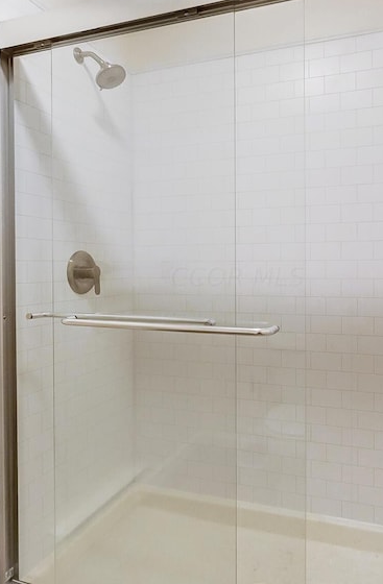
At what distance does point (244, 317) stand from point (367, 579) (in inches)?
44.7

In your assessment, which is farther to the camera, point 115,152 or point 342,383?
point 342,383

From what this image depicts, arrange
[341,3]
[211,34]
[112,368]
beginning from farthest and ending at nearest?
[341,3] → [112,368] → [211,34]

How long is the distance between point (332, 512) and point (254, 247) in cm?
135

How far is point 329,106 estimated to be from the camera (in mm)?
1824

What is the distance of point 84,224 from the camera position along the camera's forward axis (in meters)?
1.43

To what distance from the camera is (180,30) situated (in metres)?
1.21

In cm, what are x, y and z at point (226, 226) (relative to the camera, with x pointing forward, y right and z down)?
(120, 10, -18)

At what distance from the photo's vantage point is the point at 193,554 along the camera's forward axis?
1.27 m

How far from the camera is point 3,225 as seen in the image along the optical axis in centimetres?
150

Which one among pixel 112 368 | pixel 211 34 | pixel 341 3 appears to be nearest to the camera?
pixel 211 34

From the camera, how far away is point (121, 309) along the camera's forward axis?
4.46ft

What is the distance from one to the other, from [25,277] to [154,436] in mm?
666

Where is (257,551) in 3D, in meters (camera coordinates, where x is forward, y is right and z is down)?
(1.27, 0.19, 0.73)

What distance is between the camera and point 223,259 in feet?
3.95

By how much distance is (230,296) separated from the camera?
3.96 ft

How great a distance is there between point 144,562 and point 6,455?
1.82 feet

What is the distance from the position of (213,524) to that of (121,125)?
1.16m

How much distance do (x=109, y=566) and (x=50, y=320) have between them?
0.77m

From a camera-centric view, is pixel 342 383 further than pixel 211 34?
Yes

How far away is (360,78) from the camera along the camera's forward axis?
1764 mm

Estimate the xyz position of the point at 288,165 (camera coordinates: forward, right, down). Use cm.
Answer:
(121, 28, -36)

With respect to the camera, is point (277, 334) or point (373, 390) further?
point (373, 390)
